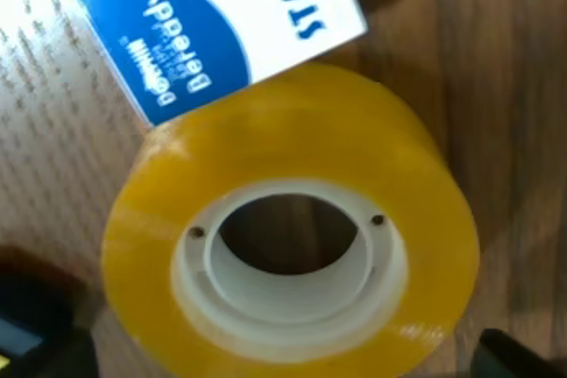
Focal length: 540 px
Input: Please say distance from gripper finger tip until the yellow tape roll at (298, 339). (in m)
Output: approx 0.007 metres
